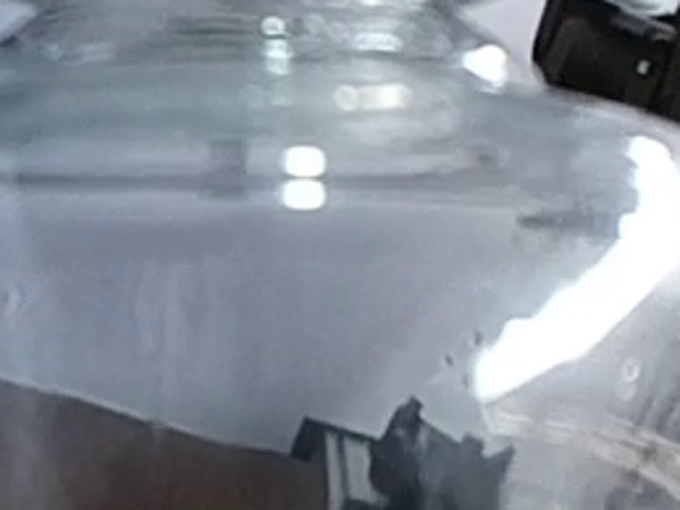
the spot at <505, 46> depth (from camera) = 67.4 centimeters
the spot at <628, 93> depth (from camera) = 45.2 centimeters
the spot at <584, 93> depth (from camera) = 46.9 centimeters
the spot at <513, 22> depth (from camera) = 67.7 centimeters
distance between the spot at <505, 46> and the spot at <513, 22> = 2.2 centimeters
